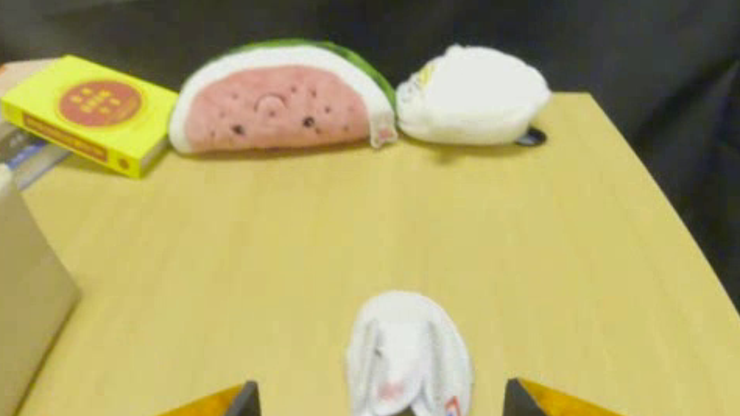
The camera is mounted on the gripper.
- How far away from the viewer does the white shoe at (410,371) sit? Give it in centimeters.
- approximately 27.7 cm
- I'm curious how wide the small white plush at (472,98) is. Give it in centimeters.
- approximately 19.3 cm
- How far apart are the small white plush at (472,98) and the yellow box at (84,106) in real space, point to point? Give it in centimeters.
- approximately 53.5 cm
- From the camera, how far is the small white plush at (472,98)? Give it in centimeters.
- approximately 58.2 cm
